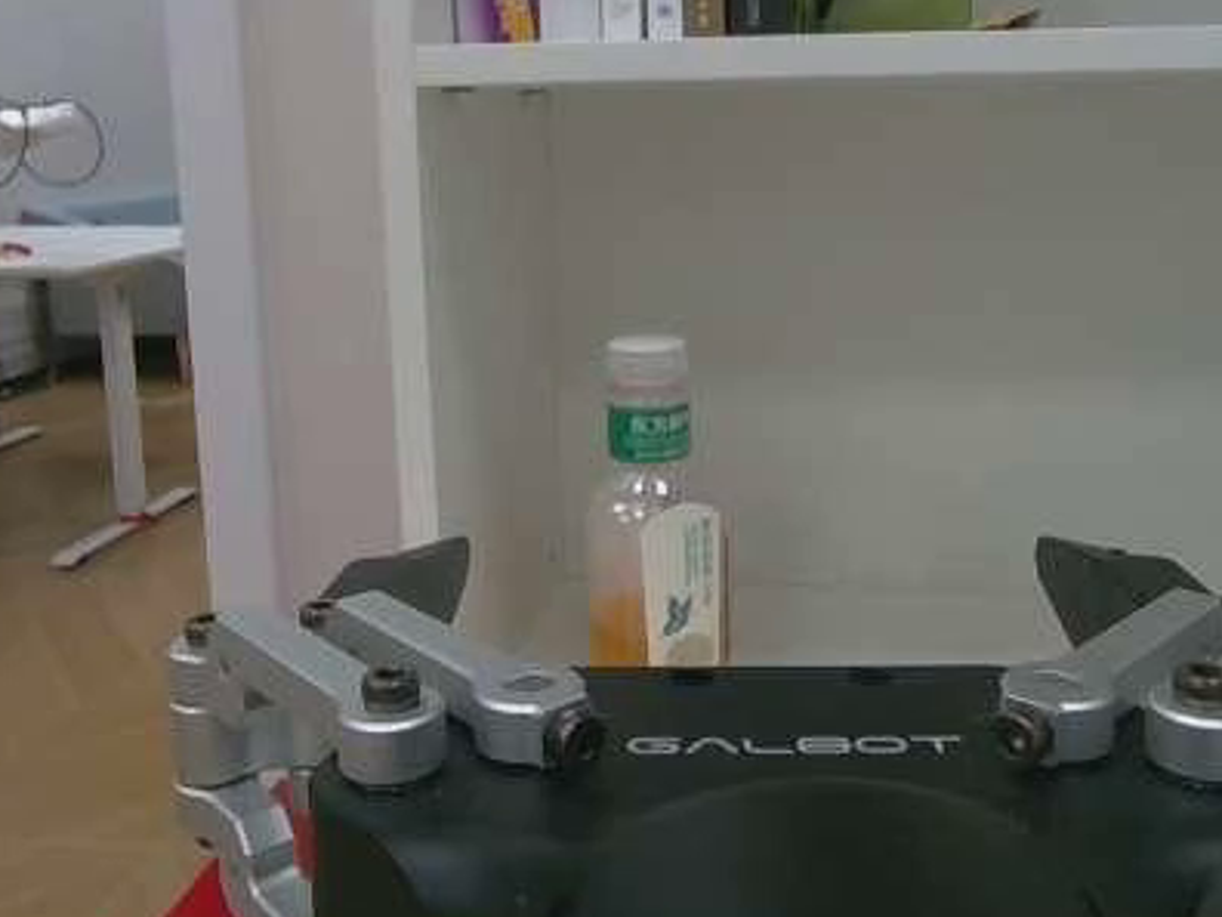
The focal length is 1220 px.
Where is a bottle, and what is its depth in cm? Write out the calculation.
Location: (643, 365)
Opposite edges: (596, 497), (676, 506)
Apparent size = √((676 − 596)² + (506 − 497)²) = 81 px
Physical size ≈ 4.1 cm
Depth = focal length × physical size ÷ apparent size = 1220 × 4.1 ÷ 81 = 61.8 cm
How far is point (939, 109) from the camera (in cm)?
75.3
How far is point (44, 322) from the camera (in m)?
5.049
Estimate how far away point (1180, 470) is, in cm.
76.5
